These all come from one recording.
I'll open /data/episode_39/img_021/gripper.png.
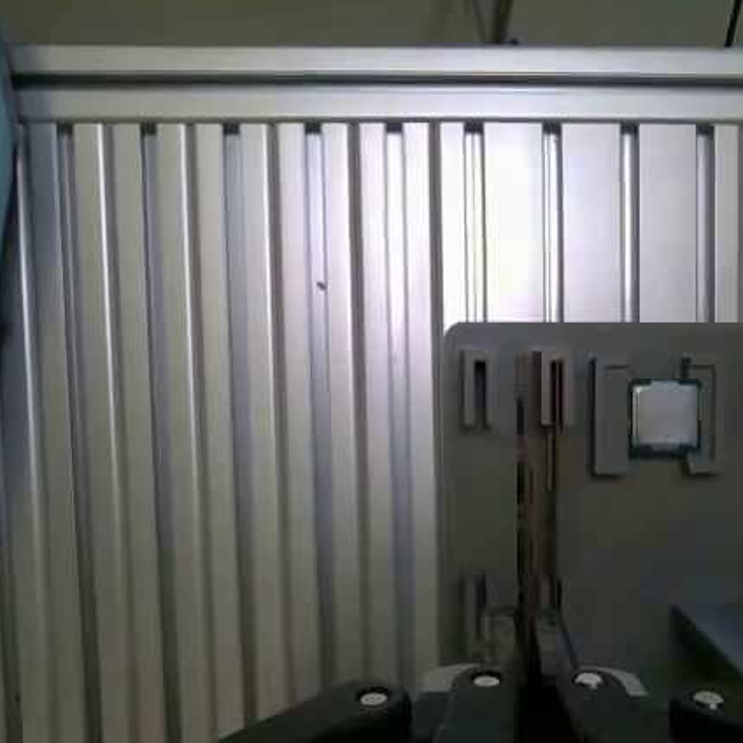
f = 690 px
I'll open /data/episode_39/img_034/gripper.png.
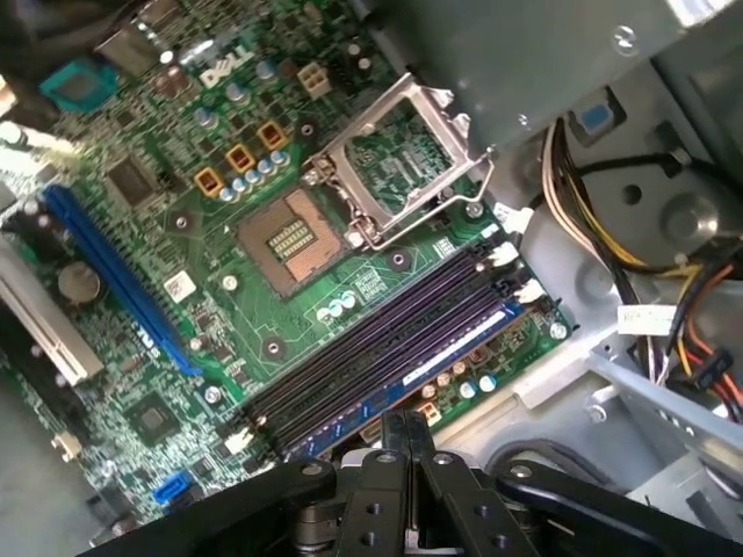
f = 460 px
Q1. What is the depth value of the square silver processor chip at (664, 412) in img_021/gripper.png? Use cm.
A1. 33 cm

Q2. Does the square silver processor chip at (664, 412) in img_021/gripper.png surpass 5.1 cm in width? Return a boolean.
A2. false

